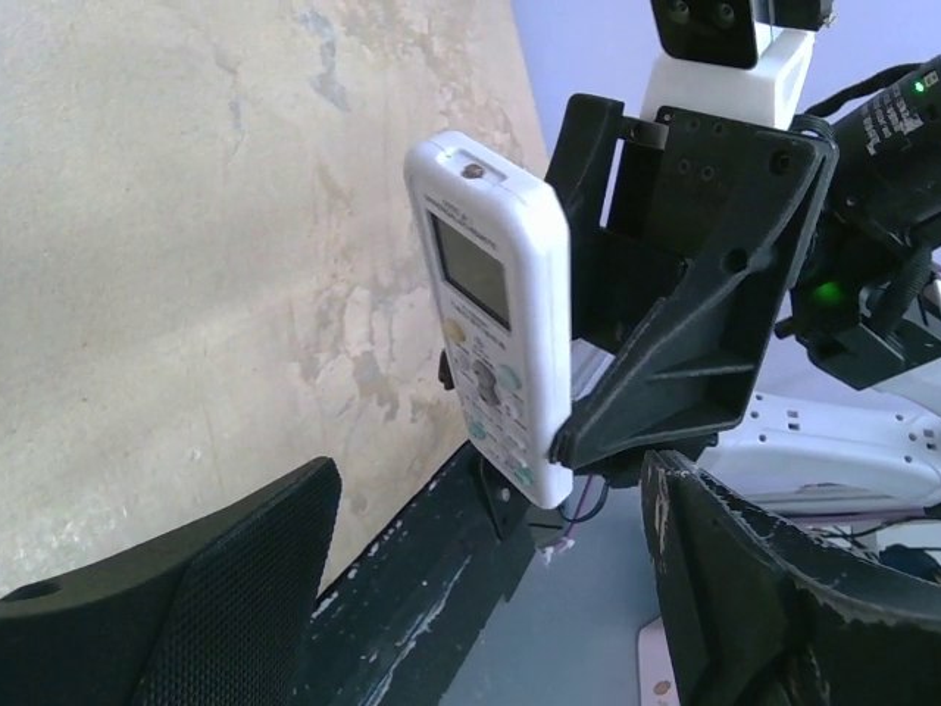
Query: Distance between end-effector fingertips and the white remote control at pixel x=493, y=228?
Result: About 0.05 m
